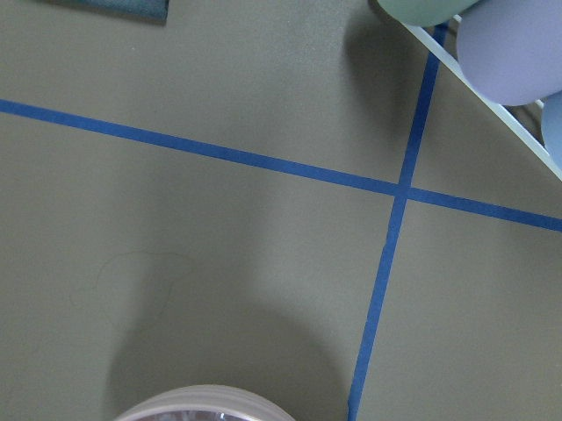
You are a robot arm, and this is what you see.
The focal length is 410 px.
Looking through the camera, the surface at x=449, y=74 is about thirty-two centimetres away.
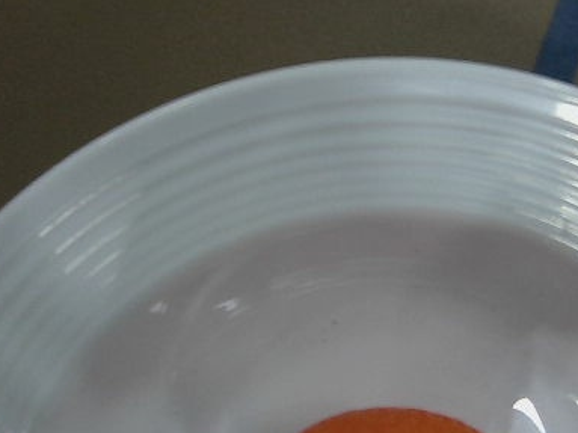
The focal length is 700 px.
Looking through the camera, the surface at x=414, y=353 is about sixteen centimetres away.
